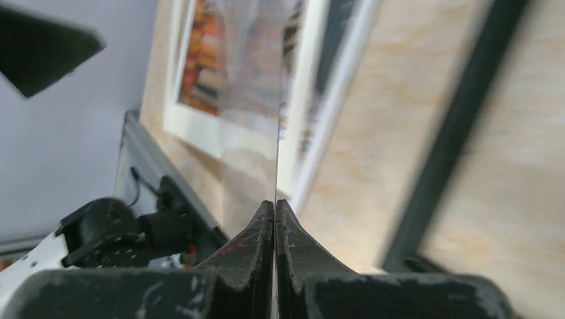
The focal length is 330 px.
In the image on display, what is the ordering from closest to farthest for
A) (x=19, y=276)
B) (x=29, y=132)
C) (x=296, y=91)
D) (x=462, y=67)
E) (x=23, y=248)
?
(x=462, y=67) → (x=296, y=91) → (x=19, y=276) → (x=29, y=132) → (x=23, y=248)

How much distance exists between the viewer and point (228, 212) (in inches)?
16.07

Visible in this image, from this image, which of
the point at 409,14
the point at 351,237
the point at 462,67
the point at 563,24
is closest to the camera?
the point at 563,24

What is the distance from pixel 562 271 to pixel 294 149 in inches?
8.36

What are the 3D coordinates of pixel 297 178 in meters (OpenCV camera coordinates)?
(0.014, 0.018, 0.316)

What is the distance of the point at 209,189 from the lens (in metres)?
0.436

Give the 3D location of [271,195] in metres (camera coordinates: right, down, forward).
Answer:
(-0.011, 0.038, 0.346)

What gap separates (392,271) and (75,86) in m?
0.591

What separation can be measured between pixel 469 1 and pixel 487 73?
49 mm

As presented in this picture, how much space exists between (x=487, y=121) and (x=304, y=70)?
0.159 meters

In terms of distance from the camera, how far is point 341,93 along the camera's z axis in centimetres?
27.5

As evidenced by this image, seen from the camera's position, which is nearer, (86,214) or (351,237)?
(351,237)

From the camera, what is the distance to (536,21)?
0.180m

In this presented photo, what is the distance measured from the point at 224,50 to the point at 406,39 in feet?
0.754

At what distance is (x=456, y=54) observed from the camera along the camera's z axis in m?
0.211

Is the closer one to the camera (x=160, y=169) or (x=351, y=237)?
(x=351, y=237)

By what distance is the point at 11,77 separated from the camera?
219mm

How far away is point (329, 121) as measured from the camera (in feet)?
0.933

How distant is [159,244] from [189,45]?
270 millimetres

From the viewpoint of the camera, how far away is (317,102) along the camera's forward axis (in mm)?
294

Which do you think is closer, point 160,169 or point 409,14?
point 409,14

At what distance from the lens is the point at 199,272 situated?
3.4cm

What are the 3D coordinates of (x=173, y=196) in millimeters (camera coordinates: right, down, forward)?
(-163, 56, 492)
